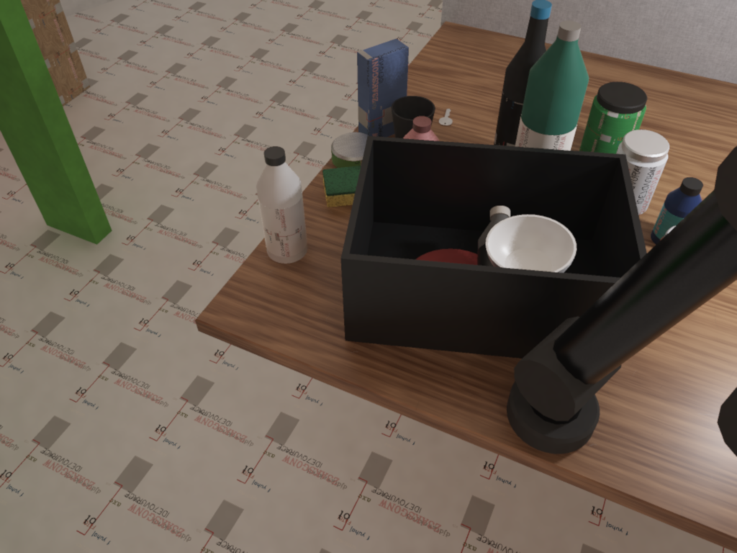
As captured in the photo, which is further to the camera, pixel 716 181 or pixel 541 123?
pixel 541 123

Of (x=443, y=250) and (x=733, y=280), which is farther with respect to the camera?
(x=443, y=250)

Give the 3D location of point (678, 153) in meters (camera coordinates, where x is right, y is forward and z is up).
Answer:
(0.581, 1.248, 0.230)

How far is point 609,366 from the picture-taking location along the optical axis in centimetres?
70.0

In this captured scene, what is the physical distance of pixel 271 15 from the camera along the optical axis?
3.171m

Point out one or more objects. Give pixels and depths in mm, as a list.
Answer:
- bottle (281, 209): 977 mm
- bowl (531, 244): 943 mm

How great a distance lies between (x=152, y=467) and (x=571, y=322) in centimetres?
118.6

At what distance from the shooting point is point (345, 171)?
3.833 ft

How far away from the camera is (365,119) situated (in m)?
1.244

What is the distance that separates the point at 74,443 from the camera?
1652 millimetres

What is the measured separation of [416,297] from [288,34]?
8.166 feet

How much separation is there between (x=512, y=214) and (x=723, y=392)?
0.395 m

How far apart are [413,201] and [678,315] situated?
54.4 centimetres

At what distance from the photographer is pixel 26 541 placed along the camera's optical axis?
58.60 inches

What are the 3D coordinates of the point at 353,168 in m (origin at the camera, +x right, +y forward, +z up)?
(-0.027, 1.173, 0.191)

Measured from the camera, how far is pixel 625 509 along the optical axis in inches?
60.24

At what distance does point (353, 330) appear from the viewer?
93.7cm

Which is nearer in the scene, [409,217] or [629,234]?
[629,234]
